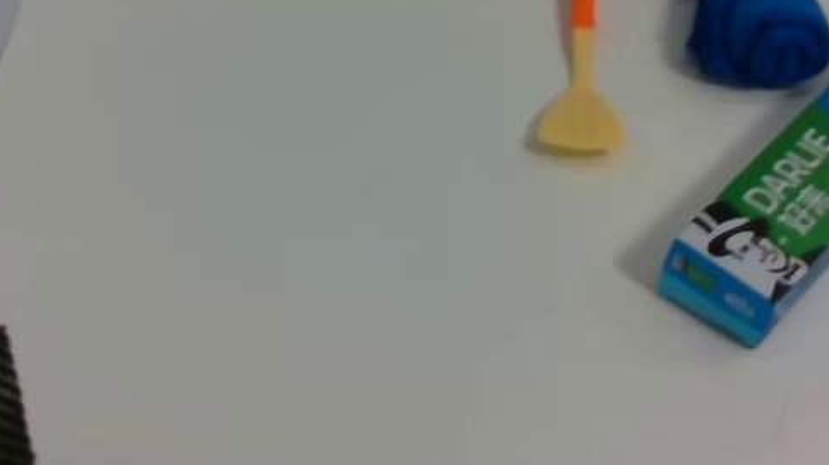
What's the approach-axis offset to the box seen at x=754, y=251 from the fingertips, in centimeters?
Something like 33.2 centimeters.
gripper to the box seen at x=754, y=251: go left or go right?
That's right.
